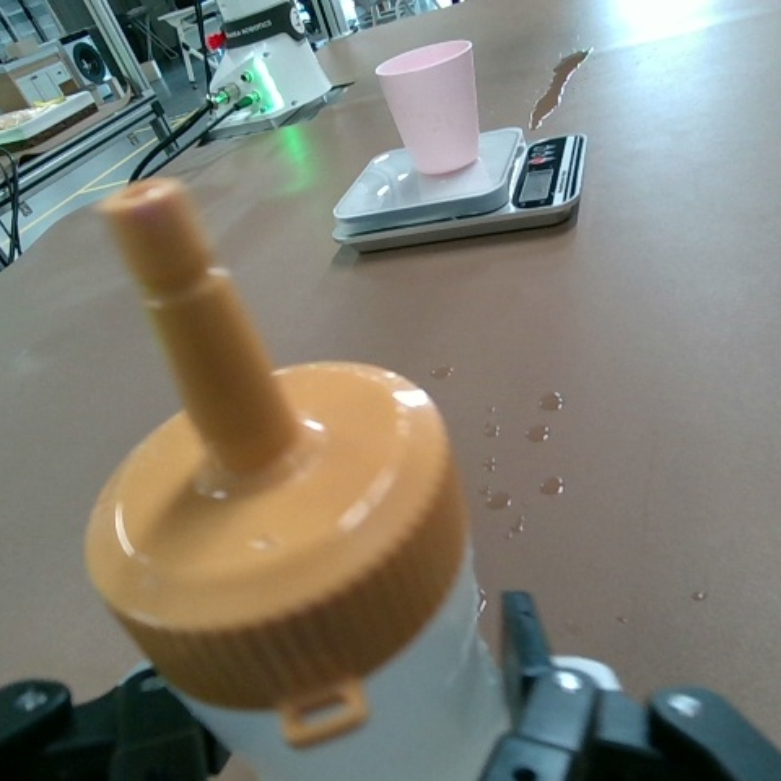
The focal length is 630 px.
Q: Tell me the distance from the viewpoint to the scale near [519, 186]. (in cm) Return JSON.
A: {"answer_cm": 49.7}
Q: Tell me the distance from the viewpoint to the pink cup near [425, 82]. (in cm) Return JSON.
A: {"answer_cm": 45.5}
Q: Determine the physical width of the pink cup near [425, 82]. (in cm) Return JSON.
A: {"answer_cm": 6.5}
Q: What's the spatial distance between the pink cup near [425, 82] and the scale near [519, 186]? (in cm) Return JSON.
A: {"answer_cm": 10.5}
